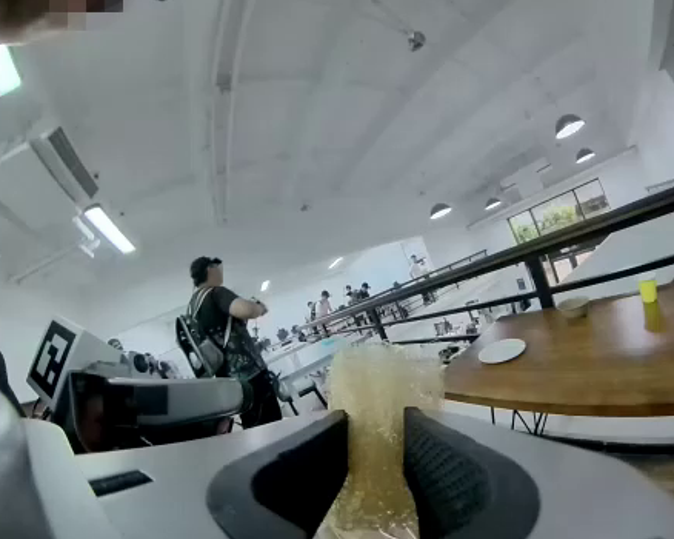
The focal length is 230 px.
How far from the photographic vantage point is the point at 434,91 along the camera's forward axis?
3026 millimetres

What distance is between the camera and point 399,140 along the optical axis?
13.152 feet

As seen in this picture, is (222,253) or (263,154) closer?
(263,154)

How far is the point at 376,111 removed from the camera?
10.868 ft

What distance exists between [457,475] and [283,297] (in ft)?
17.405

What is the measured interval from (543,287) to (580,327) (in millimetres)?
368

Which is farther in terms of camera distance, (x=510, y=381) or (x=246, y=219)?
(x=246, y=219)

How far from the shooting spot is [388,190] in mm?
5377

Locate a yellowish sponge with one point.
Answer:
[371,398]

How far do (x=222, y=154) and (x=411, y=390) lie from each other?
11.845ft

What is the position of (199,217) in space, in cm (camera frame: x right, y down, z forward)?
(-245.6, -94.1, 396.8)

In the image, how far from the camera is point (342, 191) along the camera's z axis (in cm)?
503.0

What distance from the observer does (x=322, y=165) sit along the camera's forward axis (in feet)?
13.604

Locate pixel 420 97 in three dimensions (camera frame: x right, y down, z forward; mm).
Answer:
(1207, -2746, 3135)

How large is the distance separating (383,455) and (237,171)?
408.8 centimetres

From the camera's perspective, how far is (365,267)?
5.563 metres

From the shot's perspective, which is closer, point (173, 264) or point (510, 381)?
point (510, 381)

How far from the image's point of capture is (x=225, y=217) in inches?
171.82
